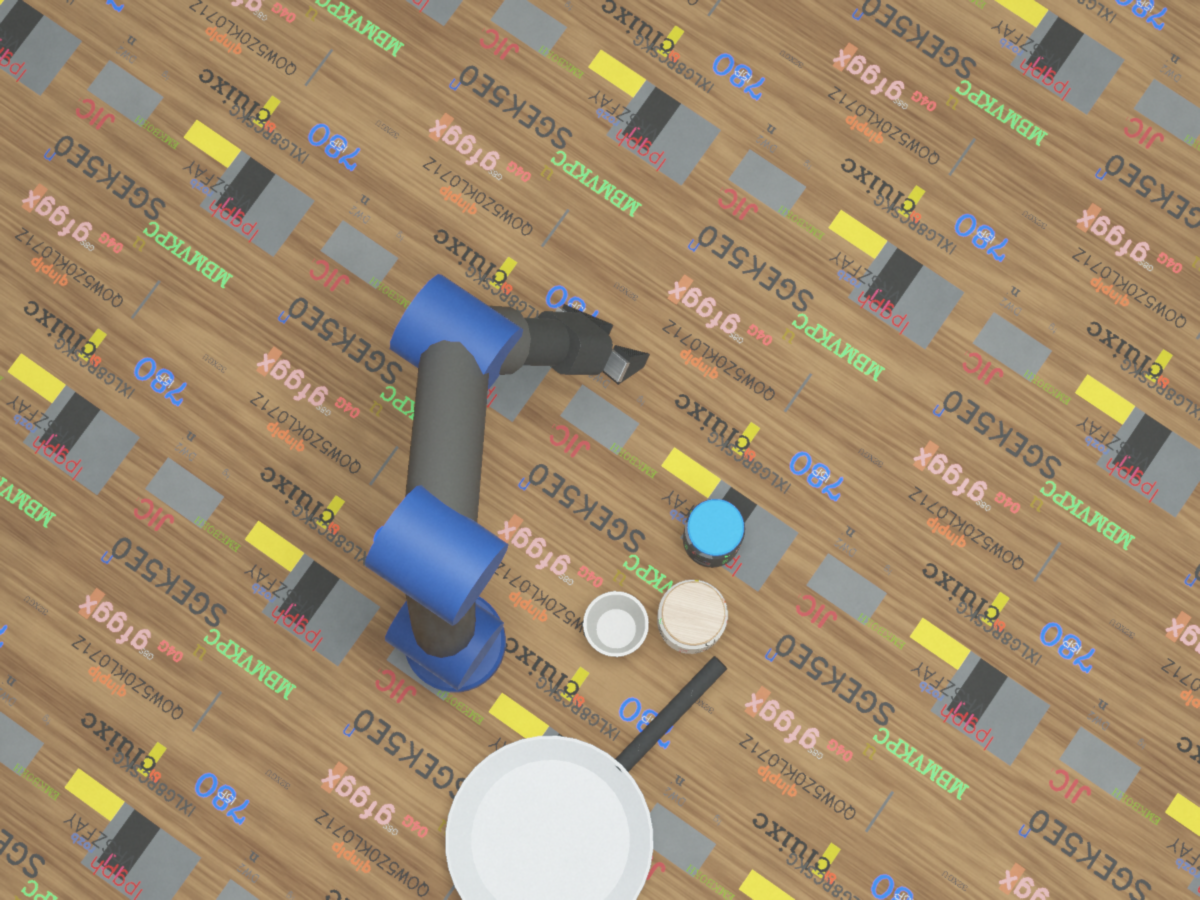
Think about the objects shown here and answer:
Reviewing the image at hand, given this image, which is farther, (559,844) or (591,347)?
(559,844)

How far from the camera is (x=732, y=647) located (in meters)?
2.62

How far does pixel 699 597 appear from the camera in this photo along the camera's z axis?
2.52 m

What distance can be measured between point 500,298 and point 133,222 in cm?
46.3

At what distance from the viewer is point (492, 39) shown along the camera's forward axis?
108.00 inches

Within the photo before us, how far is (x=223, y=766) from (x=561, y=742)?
0.40 meters

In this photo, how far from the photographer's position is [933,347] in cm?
267.6

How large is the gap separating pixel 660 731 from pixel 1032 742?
44.4cm

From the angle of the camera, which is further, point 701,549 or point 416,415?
point 701,549

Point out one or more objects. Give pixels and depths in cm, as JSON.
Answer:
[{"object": "pan", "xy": [560, 816], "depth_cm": 258.9}]

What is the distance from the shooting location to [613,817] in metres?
2.59

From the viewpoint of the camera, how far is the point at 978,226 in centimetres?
269.9

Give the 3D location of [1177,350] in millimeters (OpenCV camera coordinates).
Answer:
(701, -121, 2673)

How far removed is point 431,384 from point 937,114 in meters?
0.91

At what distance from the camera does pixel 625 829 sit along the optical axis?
258.6 centimetres

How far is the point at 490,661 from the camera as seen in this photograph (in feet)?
8.49

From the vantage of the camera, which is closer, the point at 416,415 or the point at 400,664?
the point at 416,415

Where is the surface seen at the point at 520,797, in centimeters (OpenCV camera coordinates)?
(-9.4, 40.9, 259.3)
